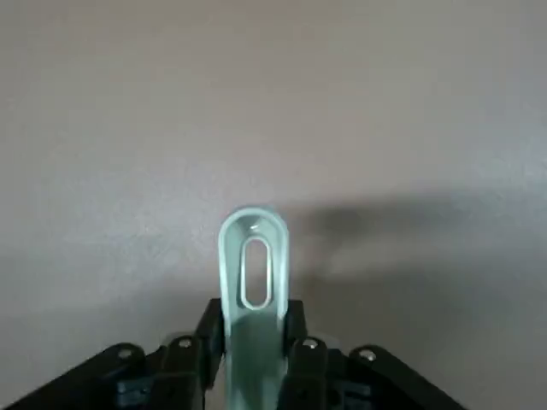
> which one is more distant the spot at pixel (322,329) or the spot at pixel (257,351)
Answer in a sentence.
The spot at pixel (322,329) is the farther one.
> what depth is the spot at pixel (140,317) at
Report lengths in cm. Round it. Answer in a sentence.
Its depth is about 24 centimetres.
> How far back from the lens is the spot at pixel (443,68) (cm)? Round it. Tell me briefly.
Around 25 centimetres.
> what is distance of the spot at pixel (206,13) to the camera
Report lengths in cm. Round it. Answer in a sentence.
The depth is 26 centimetres.
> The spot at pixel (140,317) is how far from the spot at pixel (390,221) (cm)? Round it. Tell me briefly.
~20 centimetres
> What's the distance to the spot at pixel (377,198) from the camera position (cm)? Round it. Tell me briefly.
Around 24 centimetres.
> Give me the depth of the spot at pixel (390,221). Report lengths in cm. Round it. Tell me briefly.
Somewhere near 24 centimetres.
